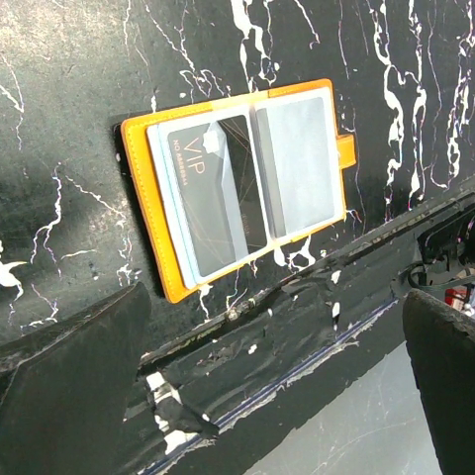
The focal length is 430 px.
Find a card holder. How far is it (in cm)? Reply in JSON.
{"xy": [238, 158], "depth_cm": 25.4}
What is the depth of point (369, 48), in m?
0.330
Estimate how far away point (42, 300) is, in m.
0.206
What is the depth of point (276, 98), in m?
0.266
